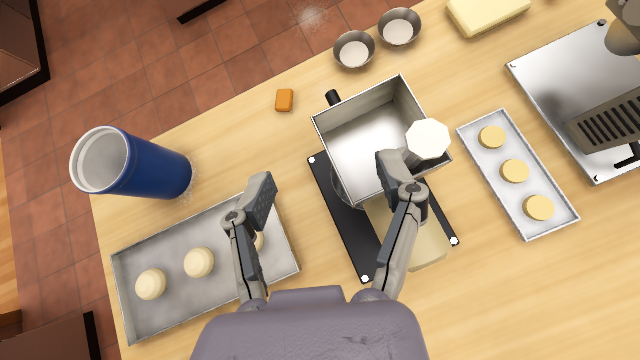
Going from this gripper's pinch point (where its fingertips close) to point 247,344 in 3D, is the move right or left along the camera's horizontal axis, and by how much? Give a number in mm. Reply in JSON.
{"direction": "left", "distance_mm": 18}

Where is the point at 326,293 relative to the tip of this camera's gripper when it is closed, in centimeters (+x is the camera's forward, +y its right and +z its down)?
(-6.9, 0.0, 2.9)

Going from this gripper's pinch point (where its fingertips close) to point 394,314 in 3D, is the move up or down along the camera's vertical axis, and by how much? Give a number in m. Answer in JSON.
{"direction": "down", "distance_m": 0.028}

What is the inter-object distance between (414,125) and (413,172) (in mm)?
85

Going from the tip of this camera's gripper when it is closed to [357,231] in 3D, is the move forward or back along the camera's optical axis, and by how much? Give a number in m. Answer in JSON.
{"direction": "forward", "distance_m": 0.330}

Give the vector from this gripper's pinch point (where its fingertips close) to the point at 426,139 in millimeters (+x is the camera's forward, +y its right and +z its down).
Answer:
(70, 90, -36)

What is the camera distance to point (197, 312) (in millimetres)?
491

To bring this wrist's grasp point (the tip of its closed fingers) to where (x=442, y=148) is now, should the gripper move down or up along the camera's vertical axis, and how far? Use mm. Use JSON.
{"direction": "up", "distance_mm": 28}

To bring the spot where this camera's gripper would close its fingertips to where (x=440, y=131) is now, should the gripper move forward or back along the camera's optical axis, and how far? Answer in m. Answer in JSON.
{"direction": "forward", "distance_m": 0.069}

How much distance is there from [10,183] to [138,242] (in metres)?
2.393

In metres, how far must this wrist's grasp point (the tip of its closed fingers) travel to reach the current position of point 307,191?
0.374

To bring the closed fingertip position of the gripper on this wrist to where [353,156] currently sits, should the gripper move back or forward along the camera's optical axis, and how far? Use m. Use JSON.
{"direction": "forward", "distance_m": 0.169}

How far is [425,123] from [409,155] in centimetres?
3.9

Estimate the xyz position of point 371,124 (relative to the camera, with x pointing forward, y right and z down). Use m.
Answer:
(0.302, 0.067, -0.072)

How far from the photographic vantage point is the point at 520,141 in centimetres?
44.8

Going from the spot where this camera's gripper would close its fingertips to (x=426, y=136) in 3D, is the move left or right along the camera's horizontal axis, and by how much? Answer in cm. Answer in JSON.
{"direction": "right", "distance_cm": 9.0}

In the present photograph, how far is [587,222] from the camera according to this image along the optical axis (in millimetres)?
412

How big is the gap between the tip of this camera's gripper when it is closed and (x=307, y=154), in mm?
392

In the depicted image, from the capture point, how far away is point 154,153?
17.91 inches

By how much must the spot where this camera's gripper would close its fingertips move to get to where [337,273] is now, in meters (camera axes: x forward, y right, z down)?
(0.334, 0.033, 0.186)
